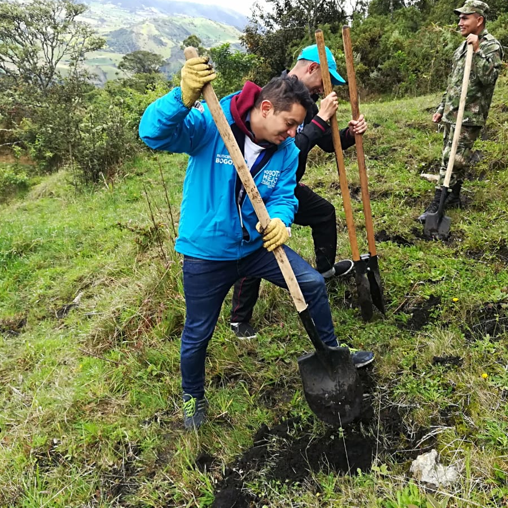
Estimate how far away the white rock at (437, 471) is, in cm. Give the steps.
Endpoints: (418, 455), (452, 484)
Real span ≈ 19.8 cm
Span in the image = √((452 − 418)² + (484 − 455)²) = 45 px
Focal length ≈ 390 px
Depth = focal length × real span ÷ span in the image = 390 × 19.8 ÷ 45 = 171.6 cm
